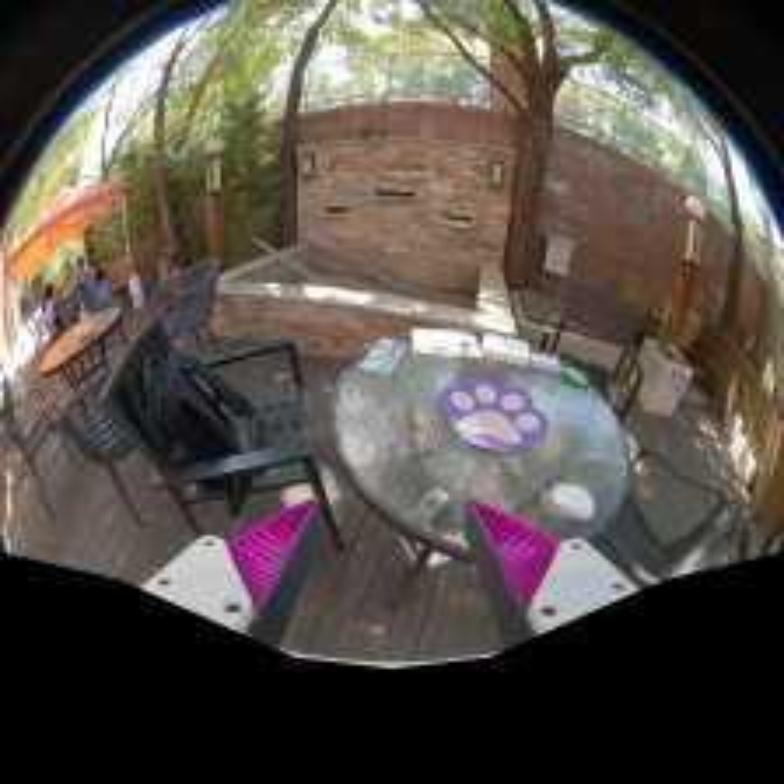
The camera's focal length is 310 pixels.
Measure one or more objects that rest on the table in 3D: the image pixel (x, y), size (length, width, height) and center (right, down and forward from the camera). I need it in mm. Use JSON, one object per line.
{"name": "white computer mouse", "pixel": [568, 498], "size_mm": [98, 64, 30], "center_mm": [342, 212, 482]}

